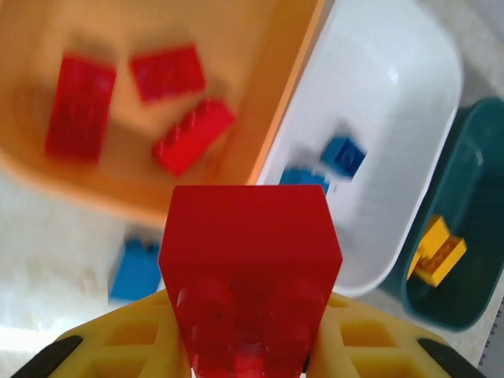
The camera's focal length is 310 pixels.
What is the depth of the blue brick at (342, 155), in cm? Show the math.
Actual span ≈ 3.7 cm
Edge pixels: (328, 145), (359, 166)
Span in the image = √((359 − 328)² + (166 − 145)²) = 37 px
Distance from the camera = focal length × actual span ÷ span in the image = 310 × 3.7 ÷ 37 = 31.0 cm
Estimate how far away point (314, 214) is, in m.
0.061
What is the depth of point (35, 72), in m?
0.196
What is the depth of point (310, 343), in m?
0.065
